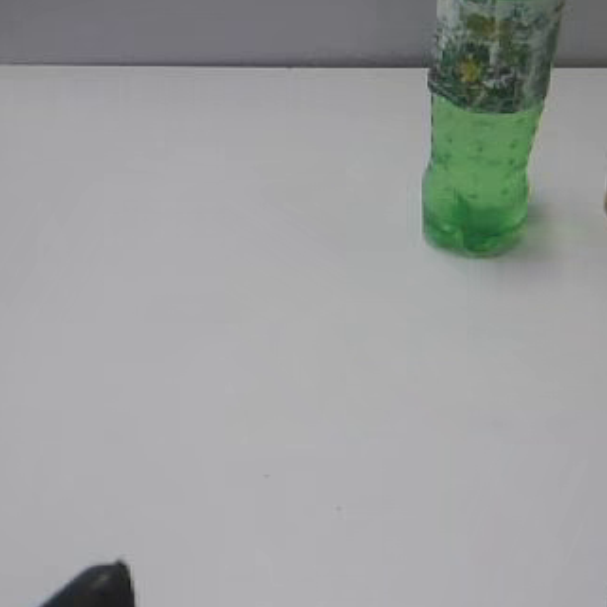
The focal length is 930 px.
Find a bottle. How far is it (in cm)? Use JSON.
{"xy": [500, 6], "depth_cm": 43.1}
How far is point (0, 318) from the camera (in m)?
0.50
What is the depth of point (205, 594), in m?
0.38
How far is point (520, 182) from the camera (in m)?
0.51
